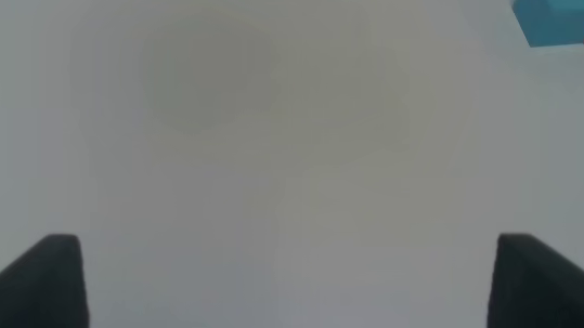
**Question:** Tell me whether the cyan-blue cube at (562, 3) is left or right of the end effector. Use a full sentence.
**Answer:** Horizontally, the cyan-blue cube at (562, 3) is offset from the gripper to the right.

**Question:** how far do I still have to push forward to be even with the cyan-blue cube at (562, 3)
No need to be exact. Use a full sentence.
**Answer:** The remaining forward travel before the fingers are even with the cyan-blue cube at (562, 3) is 32 cm.

